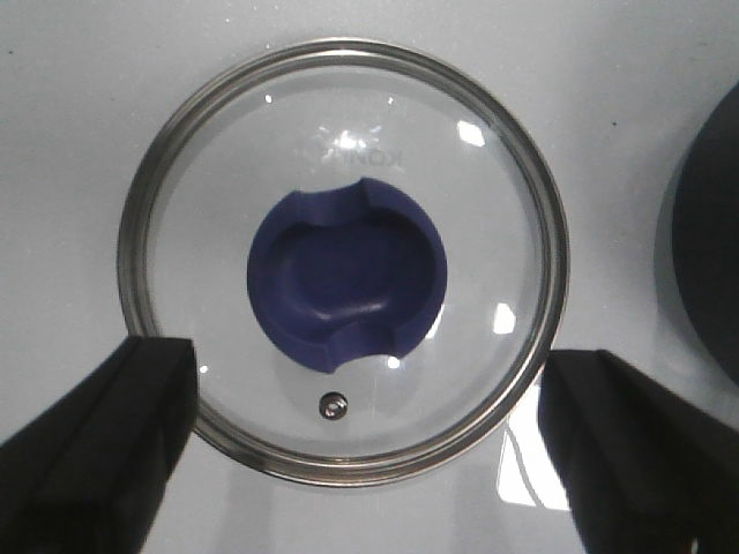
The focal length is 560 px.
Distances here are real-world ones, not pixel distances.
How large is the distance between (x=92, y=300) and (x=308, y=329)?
0.104 metres

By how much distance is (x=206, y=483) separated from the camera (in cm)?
23.0

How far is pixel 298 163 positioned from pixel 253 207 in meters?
0.025

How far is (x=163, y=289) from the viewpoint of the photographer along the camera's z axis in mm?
228

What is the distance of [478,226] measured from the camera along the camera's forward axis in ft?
0.759

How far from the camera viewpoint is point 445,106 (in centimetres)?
23.0

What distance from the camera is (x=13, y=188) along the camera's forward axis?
0.739ft

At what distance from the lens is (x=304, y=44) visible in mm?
225

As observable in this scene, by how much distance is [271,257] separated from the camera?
175 mm

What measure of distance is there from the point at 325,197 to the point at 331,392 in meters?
0.091

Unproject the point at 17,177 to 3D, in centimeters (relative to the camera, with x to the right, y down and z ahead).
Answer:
(-13.9, -2.9, 22.5)

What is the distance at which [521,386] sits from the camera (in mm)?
230

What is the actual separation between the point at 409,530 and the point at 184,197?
16.3 centimetres

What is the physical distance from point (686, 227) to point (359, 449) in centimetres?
15.4

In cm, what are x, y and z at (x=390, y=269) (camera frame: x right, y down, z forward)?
(0.7, 0.6, 18.3)

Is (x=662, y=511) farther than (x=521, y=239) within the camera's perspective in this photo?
No

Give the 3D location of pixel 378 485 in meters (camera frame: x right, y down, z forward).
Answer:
(0.003, 0.094, 0.229)

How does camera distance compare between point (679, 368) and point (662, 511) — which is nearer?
point (662, 511)

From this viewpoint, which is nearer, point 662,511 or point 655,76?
point 662,511

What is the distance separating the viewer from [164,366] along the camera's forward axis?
9.3 centimetres

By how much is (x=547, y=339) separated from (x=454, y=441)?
5.6 centimetres
